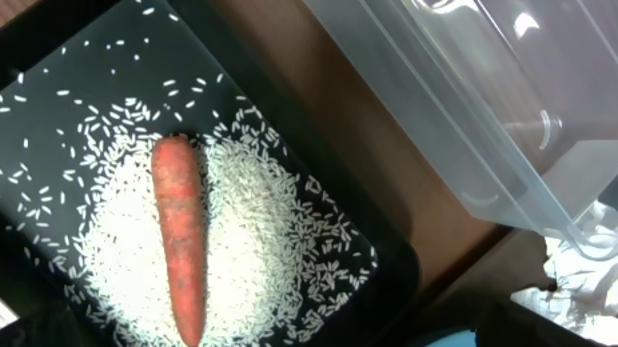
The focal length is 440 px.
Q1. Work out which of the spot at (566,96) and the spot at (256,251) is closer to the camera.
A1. the spot at (256,251)

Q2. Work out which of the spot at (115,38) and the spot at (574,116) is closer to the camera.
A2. the spot at (115,38)

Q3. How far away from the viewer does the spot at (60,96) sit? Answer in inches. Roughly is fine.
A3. 10 in

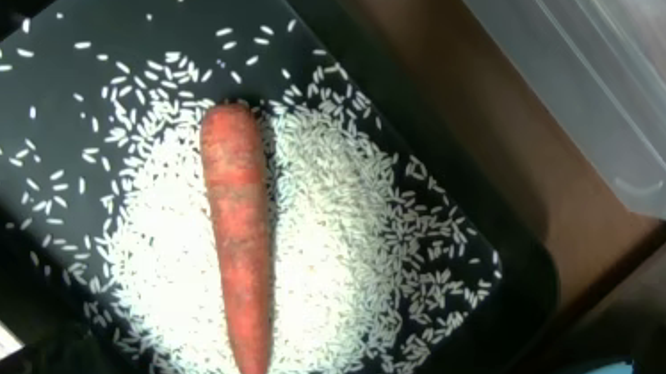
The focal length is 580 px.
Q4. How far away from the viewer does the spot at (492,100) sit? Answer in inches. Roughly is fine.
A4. 12 in

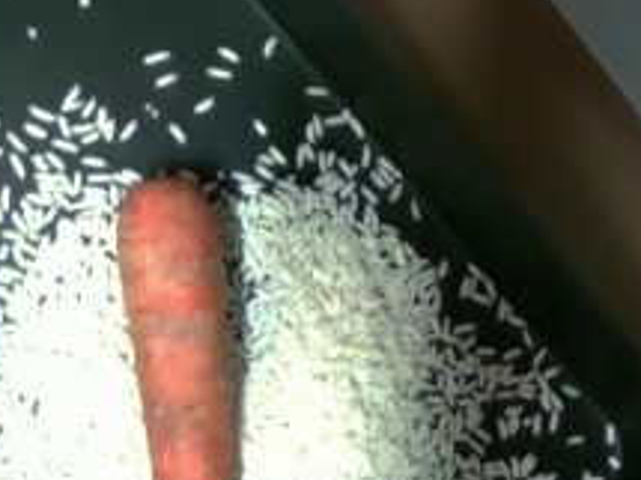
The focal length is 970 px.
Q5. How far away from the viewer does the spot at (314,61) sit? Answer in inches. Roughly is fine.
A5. 11 in

